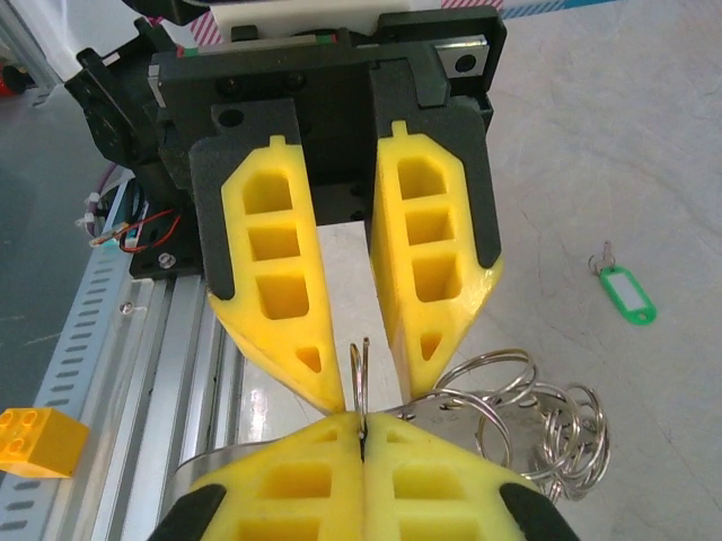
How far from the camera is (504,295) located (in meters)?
0.320

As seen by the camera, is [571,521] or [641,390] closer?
[571,521]

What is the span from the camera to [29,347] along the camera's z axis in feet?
1.140

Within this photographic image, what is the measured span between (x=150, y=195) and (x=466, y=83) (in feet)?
1.118

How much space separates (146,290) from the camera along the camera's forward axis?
369 mm

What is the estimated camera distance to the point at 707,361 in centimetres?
27.2

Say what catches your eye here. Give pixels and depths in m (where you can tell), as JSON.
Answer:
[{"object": "keyring", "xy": [361, 372]}, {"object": "mint-green key", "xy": [626, 293], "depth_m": 0.305}]

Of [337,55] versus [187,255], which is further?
[187,255]

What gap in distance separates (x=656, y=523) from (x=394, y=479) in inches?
9.34

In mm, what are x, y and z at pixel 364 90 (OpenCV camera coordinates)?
(2, -48, 118)

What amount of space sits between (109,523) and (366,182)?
0.858 ft

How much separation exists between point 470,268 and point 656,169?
0.369 m

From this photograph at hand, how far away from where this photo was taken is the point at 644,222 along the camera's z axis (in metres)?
0.343

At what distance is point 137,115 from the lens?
1.030ft

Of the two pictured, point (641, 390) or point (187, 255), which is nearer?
point (641, 390)

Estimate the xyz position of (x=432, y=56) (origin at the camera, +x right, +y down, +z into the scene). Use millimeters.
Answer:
(20, -56, 114)

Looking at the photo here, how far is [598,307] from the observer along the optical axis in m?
0.305

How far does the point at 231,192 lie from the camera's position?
10.0 centimetres
